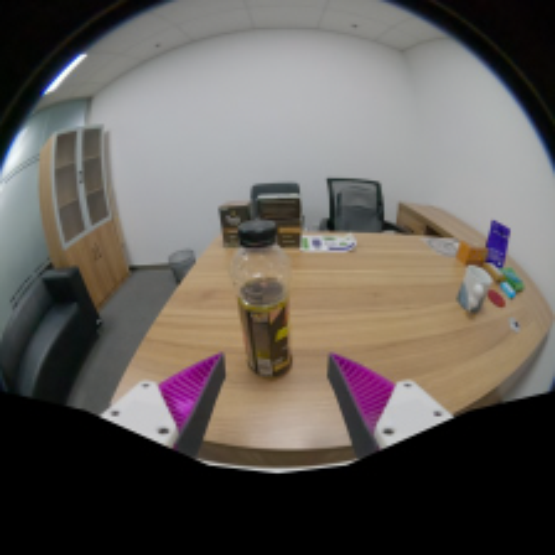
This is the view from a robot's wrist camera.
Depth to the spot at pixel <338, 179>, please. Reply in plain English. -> I'd say 1.43 m.
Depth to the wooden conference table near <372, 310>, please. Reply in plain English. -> I'd say 0.43 m.
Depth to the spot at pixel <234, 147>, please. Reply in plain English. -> I'd say 1.60 m.
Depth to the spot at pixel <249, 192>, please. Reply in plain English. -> I'd say 1.80 m.
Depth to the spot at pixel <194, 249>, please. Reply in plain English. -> I'd say 2.08 m.
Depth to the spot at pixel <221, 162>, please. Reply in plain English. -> I'd say 1.66 m.
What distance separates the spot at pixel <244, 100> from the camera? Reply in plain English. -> Somewhere near 1.37 m.
